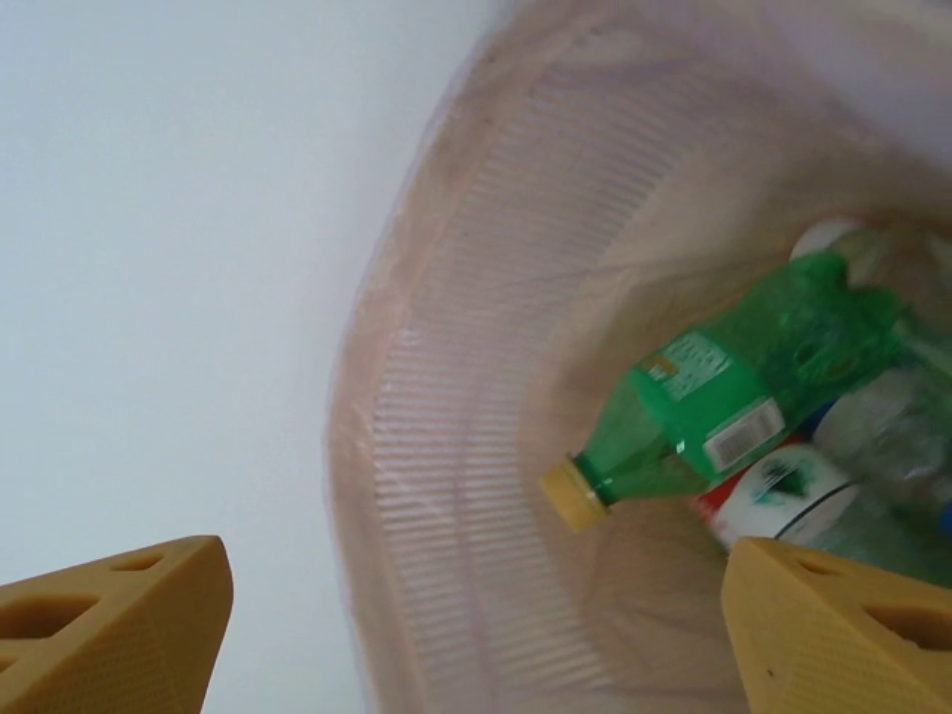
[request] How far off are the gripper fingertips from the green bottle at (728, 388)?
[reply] 16.6 cm
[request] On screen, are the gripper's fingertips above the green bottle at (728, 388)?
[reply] no
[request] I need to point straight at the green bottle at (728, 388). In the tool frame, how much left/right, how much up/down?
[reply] right by 9.7 cm and down by 4.2 cm
